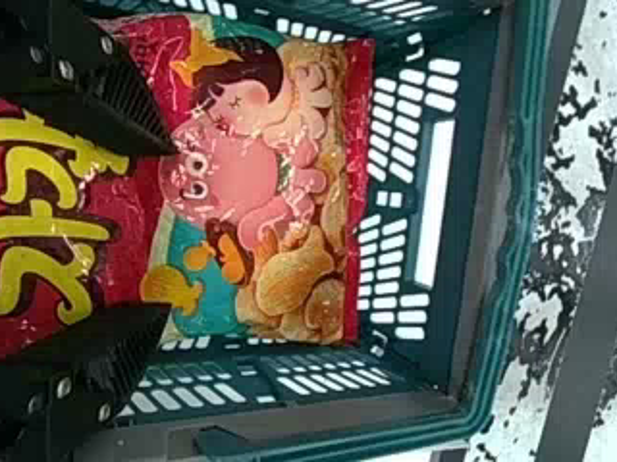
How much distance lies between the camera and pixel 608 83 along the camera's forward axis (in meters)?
1.564

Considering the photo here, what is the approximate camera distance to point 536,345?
5.249ft

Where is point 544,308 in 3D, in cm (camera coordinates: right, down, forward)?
(90.3, 29.9, 159.2)

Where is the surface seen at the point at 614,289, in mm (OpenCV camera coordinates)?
(1291, 248, 1755)

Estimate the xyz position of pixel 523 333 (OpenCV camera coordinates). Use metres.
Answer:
(0.805, 0.386, 1.560)

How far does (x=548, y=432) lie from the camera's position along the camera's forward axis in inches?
67.21

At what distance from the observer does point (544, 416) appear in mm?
1681

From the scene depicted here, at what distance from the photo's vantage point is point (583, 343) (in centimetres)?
171.7

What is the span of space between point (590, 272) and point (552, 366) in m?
0.411

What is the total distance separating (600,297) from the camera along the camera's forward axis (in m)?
1.723

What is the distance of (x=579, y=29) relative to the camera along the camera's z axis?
1465 millimetres

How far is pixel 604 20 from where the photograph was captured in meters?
1.509

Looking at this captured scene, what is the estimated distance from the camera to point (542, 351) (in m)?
1.618
